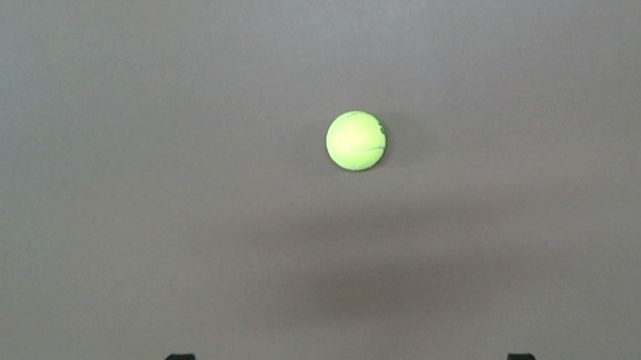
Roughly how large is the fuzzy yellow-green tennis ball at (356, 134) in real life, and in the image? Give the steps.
Physical size ≈ 6.5 cm
Endpoints: (356, 111), (356, 169)
Size in the image = 169 - 111 = 58 px
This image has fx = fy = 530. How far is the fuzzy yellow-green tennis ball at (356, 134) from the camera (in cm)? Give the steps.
Depth = focal length * physical size / size in the image = 530 * 6.5 / 58 = 59.4 cm
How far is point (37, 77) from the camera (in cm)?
61.0
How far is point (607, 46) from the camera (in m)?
0.595
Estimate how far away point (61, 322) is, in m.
0.661
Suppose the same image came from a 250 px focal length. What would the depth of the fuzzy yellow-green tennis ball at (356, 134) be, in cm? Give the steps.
Depth = focal length * physical size / size in the image = 250 * 6.5 / 58 = 28.0 cm
